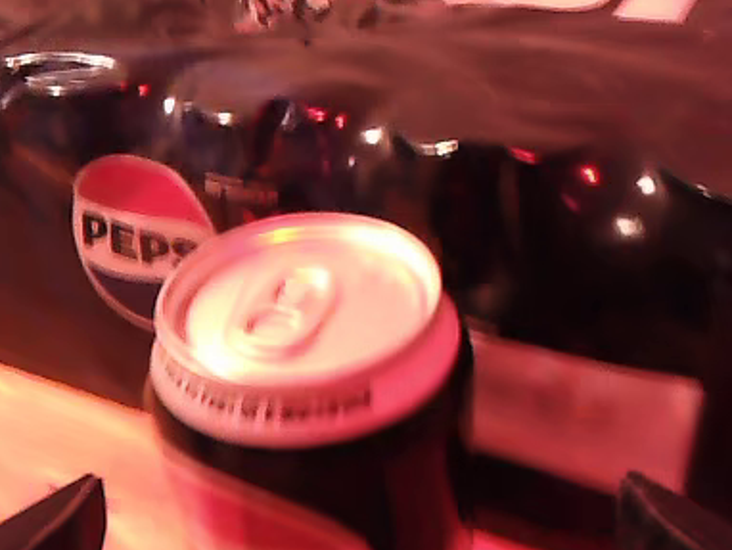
Compute the depth of pixel (18,418) in camera coordinates. In cm, please. Tell me briefly.

Pixel (18,418) is at a depth of 31.3 centimetres.

Can the camera see the black shrink-wrapped Pepsi multipack right now? Answer yes or no.

Yes

Estimate the camera's range to pixel (253,158). In cm, please. Answer in a sentence.

From where the picture was taken, pixel (253,158) is about 23.3 centimetres away.

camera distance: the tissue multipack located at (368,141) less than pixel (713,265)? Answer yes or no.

I can't tell, because I don't see any tissue multipack.

